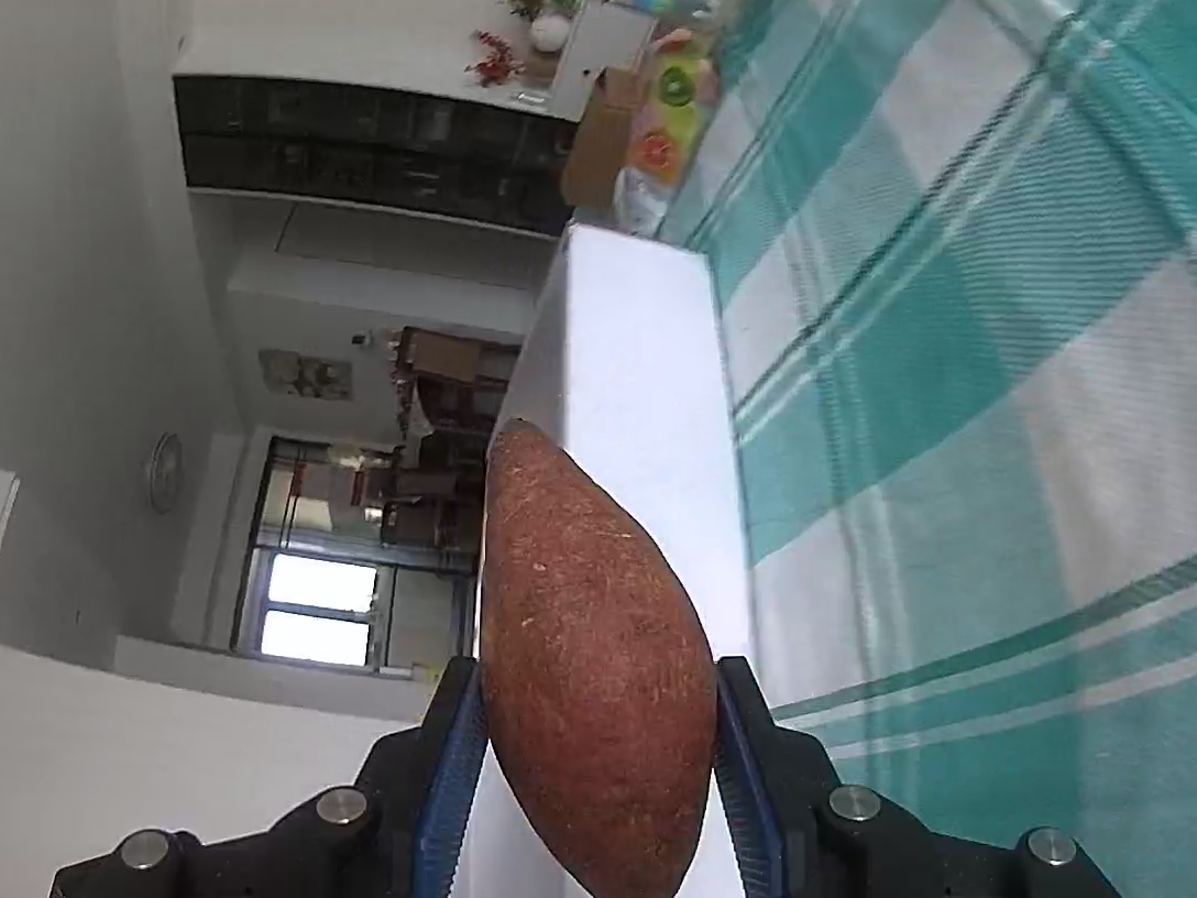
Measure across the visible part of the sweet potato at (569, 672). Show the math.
Physical size ≈ 3.8 cm
Edges: (483, 672), (714, 672)
Size in pixels = 714 - 483 = 231 px
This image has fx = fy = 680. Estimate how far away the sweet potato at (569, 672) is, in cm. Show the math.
Depth = focal length × physical size / size in pixels = 680 × 3.8 / 231 = 11.2 cm
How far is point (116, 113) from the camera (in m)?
2.05
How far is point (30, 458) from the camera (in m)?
2.32
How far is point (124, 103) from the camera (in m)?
2.08
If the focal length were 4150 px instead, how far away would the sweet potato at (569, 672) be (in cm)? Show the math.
Depth = focal length × physical size / size in pixels = 4150 × 3.8 / 231 = 68.3 cm
